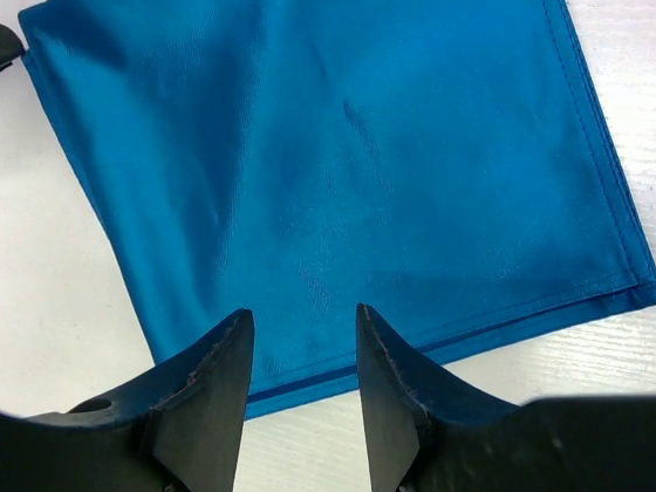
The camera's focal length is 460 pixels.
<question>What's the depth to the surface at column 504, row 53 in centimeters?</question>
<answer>19.4 centimeters</answer>
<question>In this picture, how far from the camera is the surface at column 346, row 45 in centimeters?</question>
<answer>21.2 centimeters</answer>
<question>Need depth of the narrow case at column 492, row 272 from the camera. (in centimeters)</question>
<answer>I can't spot any narrow case.</answer>
